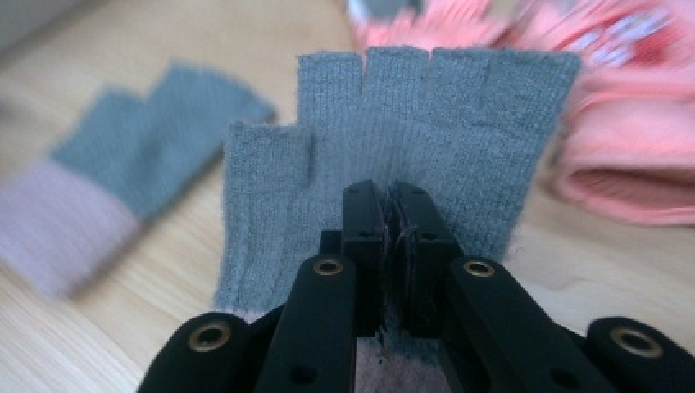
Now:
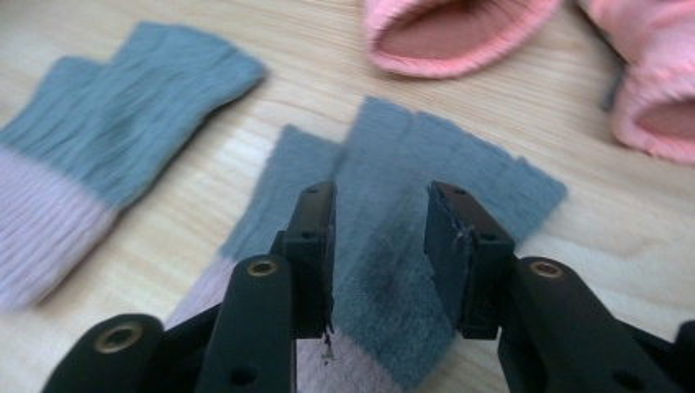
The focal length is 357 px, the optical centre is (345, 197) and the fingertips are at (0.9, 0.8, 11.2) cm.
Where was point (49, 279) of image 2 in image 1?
[84, 273]
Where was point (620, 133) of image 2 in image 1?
[559, 189]
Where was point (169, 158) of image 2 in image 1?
[190, 179]
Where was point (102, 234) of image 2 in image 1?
[130, 239]
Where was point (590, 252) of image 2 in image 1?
[529, 284]
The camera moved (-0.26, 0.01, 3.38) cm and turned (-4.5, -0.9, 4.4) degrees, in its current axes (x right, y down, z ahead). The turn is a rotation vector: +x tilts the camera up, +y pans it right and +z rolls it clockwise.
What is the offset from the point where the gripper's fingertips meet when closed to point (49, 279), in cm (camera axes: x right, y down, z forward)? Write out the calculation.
Same point in image 1: (84, 273)
Lens distortion: small
Corrected for the turn = (84, 273) rotated by (4.5, 0.9, -4.4) degrees = (102, 262)
Shift in x = 102 - 49 = 53 px
Pixels from centre = 102 - 345 = -243 px
Depth = (focal length * move right - pixels from centre * move ahead) / shift = (357 * (-0.26) - (-243) * 3.38) / 53 = (-92.82 - (-821.34)) / 53 = 728.52 / 53 = 13.7 cm
Right of the camera ≈ -11.5 cm
Down from the camera ≈ 3.2 cm
Offset = (right, down, depth) - fingertips = (-11.5, 3.2, 13.7) - (0.9, 0.8, 11.2) = (-12.4, 2.4, 2.5) cm
Would the fingertips close on that exact spot? no
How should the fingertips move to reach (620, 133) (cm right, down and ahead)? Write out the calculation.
Same point in image 1: (559, 189)
Lens distortion: small
Corrected for the turn = (559, 189) rotated by (4.5, 0.9, -4.4) degrees = (566, 144)
Shift in x = 566 - 620 = -54 px
Pixels from centre = 566 - 345 = 221 px
Depth = (focal length * move right - pixels from centre * move ahead) / shift = (357 * (-0.26) - 221 * 3.38) / (-54) = (-92.82 - 746.98) / (-54) = -839.8 / (-54) = 15.6 cm
Right of the camera = (x - centre x) * depth / focal length = (620 - 345) * 15.6 / 357 = 12.0 cm
Down from the camera = (y - centre y) * depth / focal length = (133 - 197) * 15.6 / 357 = -2.8 cm
Offset = (right, down, depth) - fingertips = (12.0, -2.8, 15.6) - (0.9, 0.8, 11.2) = (11.1, -3.6, 4.4) cm
Would the fingertips close on that exact spot? no
